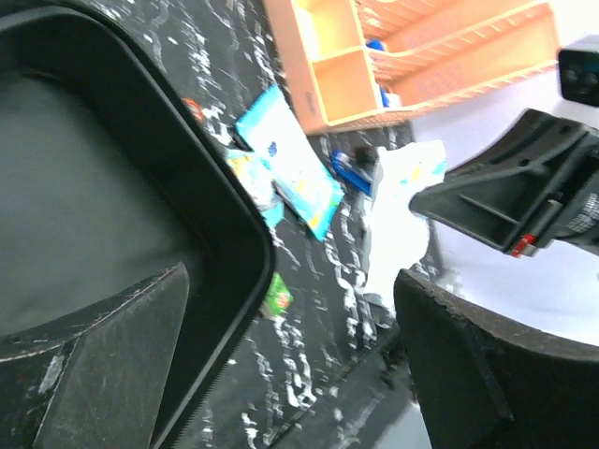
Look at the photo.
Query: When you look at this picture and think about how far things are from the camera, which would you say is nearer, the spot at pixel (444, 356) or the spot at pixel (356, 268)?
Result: spot at pixel (444, 356)
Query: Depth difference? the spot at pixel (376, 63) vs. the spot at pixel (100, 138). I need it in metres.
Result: 0.258
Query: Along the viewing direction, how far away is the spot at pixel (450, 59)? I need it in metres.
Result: 0.631
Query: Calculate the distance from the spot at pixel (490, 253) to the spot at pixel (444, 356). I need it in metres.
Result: 0.788
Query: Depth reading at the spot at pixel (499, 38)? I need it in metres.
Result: 0.579
